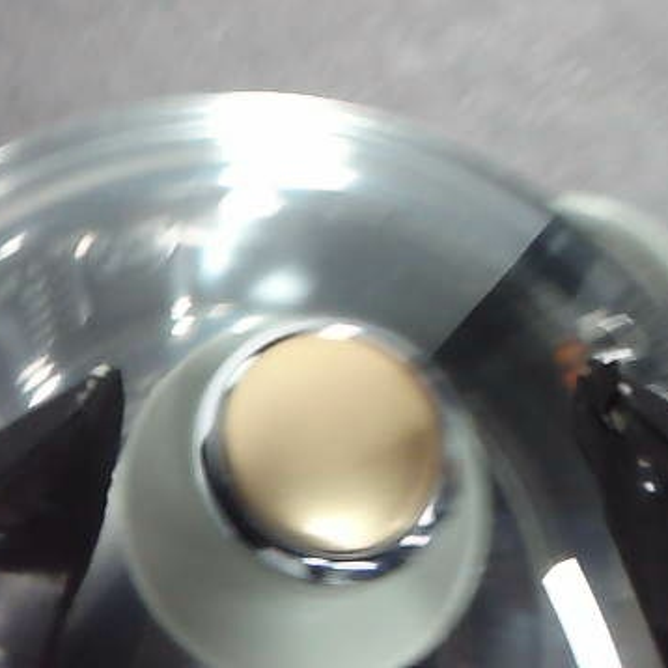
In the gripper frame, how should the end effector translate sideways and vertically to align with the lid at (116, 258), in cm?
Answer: Left: 7 centimeters, down: 2 centimeters
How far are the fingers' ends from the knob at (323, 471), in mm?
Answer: 17 millimeters
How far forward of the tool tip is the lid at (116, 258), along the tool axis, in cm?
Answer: 10 centimeters
